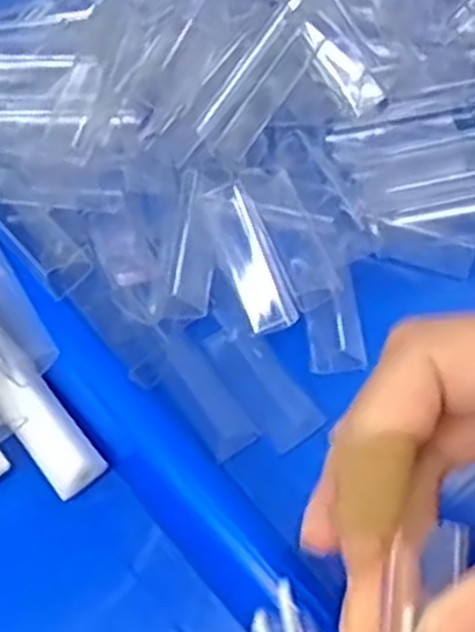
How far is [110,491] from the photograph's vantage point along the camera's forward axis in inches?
11.63

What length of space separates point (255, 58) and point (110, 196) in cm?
7.5

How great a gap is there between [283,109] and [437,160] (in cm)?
6.2

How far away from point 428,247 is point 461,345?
153 mm

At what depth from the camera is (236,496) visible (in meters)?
0.297

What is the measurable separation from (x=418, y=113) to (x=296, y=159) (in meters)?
0.050

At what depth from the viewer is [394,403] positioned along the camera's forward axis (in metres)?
0.181

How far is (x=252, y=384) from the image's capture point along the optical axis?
309mm

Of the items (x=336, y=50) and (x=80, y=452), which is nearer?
(x=80, y=452)

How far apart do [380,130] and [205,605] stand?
0.183 metres

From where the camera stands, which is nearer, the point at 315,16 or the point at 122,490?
the point at 122,490

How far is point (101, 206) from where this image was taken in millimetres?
333

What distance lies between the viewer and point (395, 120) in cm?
33.0

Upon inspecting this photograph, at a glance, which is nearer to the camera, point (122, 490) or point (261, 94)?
point (122, 490)

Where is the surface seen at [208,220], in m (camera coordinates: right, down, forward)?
(-0.010, -0.035, 0.321)

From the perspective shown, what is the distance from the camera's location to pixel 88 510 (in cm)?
29.4

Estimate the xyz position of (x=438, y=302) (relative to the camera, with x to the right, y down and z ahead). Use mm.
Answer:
(78, -6, 332)

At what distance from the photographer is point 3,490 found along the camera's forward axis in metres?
0.301

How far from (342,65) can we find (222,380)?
0.129 meters

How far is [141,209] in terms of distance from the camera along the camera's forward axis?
0.330 metres

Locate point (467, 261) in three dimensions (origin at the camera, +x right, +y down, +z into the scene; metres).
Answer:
(0.088, -0.021, 0.326)
